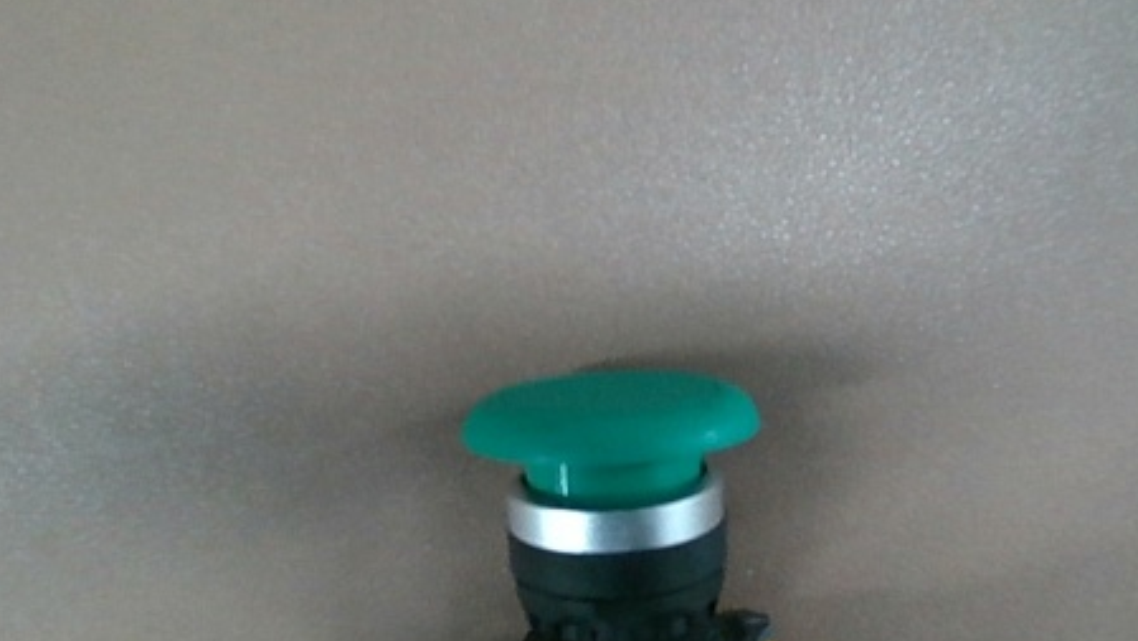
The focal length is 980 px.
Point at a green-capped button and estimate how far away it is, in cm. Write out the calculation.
Position in the image: (604, 439)
Edge pixels: (465, 439), (746, 439)
Apparent span = 746 - 465 = 281 px
Actual span ≈ 3.7 cm
Distance from the camera = focal length * actual span / apparent span = 980 * 3.7 / 281 = 12.9 cm
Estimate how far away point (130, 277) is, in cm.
14.5
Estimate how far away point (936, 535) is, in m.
0.15
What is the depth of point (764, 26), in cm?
14.0
